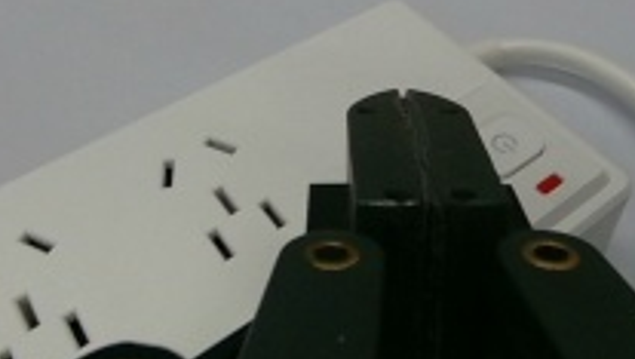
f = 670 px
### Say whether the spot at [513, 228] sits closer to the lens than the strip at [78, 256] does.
Yes

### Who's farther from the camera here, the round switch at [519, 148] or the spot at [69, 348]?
The round switch at [519, 148]

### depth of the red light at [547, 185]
6 in

